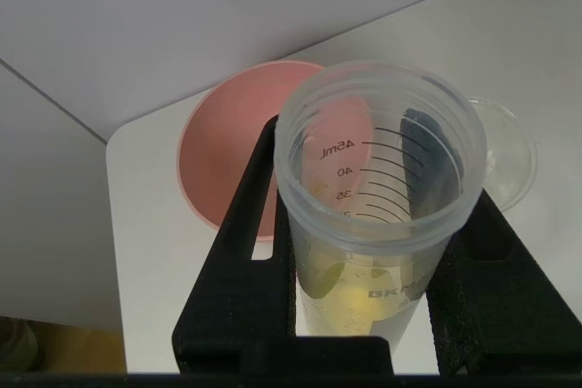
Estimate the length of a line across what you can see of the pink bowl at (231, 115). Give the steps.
True size: about 13.1 cm
Opposite edges: (186, 200), (275, 61)
Size in the image = sqrt((275 - 186)^2 + (200 - 61)^2) = 165 px
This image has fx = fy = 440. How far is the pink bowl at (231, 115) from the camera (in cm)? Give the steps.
Depth = focal length * true size / size in the image = 440 * 13.1 / 165 = 34.9 cm
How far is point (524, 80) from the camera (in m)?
0.39
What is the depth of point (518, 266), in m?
0.08
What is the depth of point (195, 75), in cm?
43.7
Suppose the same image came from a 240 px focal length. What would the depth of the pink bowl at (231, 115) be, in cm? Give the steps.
Depth = focal length * true size / size in the image = 240 * 13.1 / 165 = 19.1 cm
